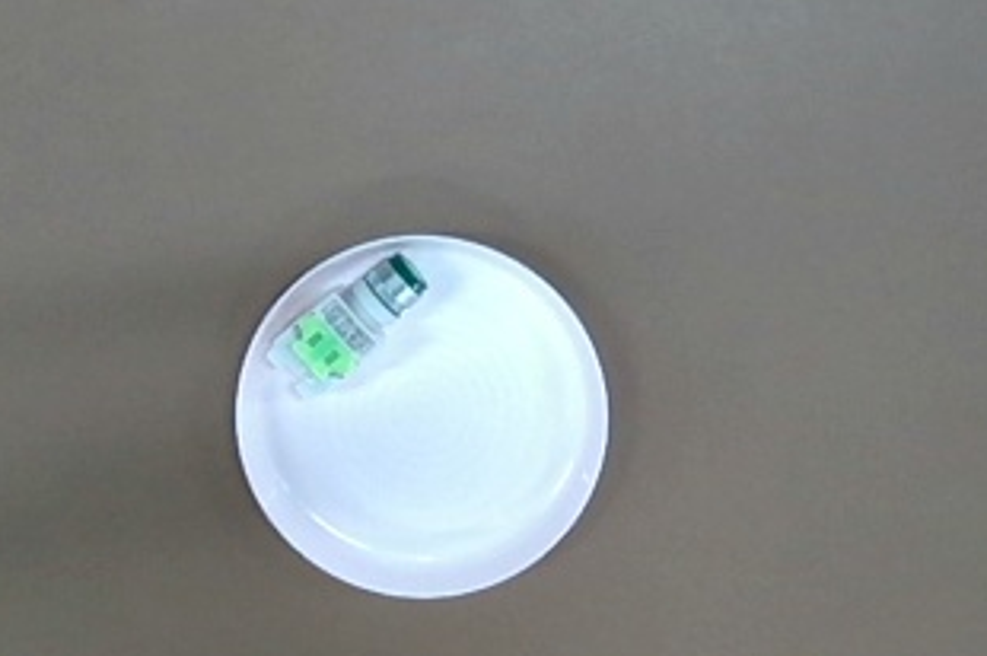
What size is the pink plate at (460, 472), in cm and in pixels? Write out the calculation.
Physical size: about 18.7 cm
Edge pixels: (234, 417), (609, 417)
Size in the image = 609 - 234 = 375 px
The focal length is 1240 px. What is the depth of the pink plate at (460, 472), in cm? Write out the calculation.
Distance from the camera = focal length * physical size / size in the image = 1240 * 18.7 / 375 = 61.8 cm
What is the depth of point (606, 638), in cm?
64.3
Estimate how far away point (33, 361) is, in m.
0.63
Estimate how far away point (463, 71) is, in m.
0.61
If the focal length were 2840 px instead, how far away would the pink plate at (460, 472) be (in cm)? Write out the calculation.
Distance from the camera = focal length * physical size / size in the image = 2840 * 18.7 / 375 = 141.6 cm
